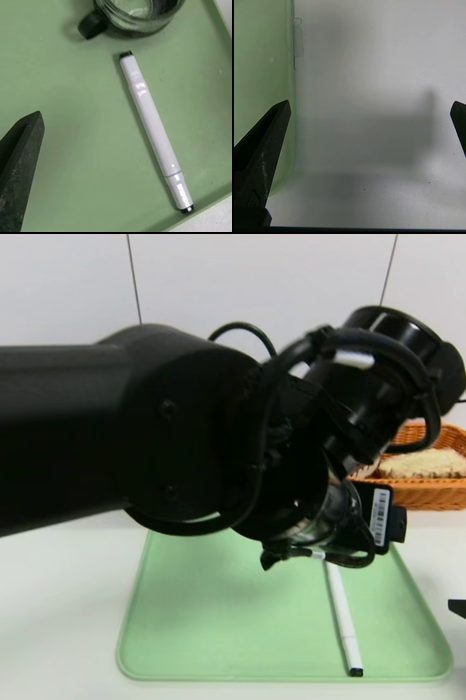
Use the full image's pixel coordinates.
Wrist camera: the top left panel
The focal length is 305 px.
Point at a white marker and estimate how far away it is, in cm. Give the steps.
Pixel: (154, 131)
Opposite edges: (124, 53), (187, 212)
Size in pixels = √((187 - 124)² + (212 - 53)²) = 171 px
Real size ≈ 15.5 cm
Depth = focal length × real size / size in pixels = 305 × 15.5 / 171 = 27.6 cm
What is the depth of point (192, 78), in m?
0.296
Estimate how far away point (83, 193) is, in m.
0.271
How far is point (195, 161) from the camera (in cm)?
29.1
